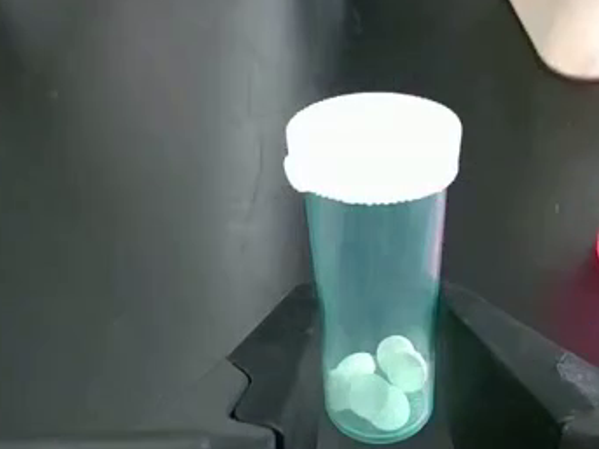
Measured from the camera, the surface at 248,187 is 300 mm away.
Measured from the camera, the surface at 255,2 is 394 mm away.
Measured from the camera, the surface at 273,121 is 327 mm away.
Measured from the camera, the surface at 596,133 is 314 mm away.
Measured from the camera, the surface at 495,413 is 74 mm away.
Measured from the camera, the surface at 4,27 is 386 mm away.
